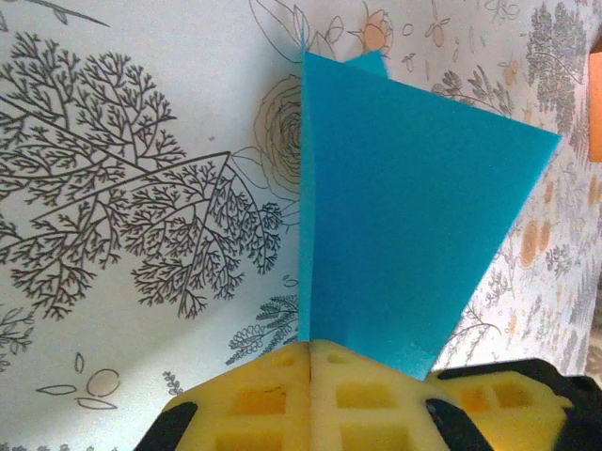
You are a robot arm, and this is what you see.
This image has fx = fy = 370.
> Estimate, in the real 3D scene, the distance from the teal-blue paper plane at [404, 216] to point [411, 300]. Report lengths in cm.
2.5 cm.
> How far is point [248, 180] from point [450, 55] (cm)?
13.3 cm.
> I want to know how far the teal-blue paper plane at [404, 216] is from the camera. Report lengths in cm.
10.0 cm.
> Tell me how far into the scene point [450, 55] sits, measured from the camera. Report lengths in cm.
18.0 cm.
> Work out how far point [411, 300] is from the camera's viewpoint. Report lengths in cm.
10.5 cm.
